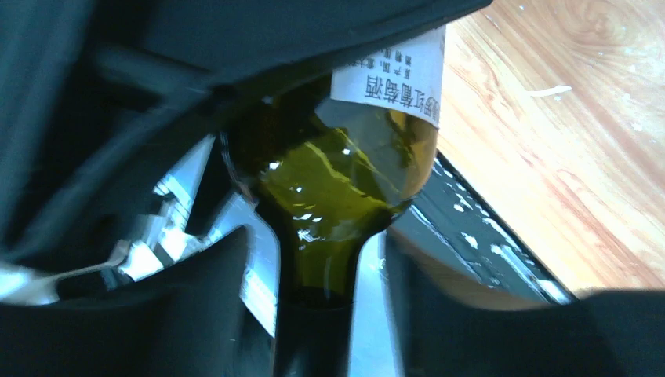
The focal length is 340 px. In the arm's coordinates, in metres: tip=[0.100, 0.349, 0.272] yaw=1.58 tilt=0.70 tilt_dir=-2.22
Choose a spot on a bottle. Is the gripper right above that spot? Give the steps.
Bottle: pixel (331, 145)
Going straight down, the gripper lands at: (463, 113)
Error right in the image ≈ 0.029 m, after correcting for the viewing angle (in raw pixels, the point is left of the landing spot)
Error up in the image ≈ 0.055 m, after correcting for the viewing angle (in raw pixels, the point is below the landing spot)
Image right, in the arm's axes = (cos(yaw), sin(yaw)) = (cos(1.58), sin(1.58)) = (-0.009, 1.000)
Image up, in the arm's axes = (-sin(yaw), cos(yaw)) = (-1.000, -0.009)
Move = error right * image right + error up * image up = 0.029 * (-0.009, 1.000) + 0.055 * (-1.000, -0.009) = (-0.055, 0.029) m
Target = tip + move = (0.100, 0.349) + (-0.055, 0.029) = (0.045, 0.378) m
Length of the move = sqrt((-0.055)^2 + 0.029^2) = 0.062 m
Lined up (within 0.02 m)? 0.062 >= 0.02, so no
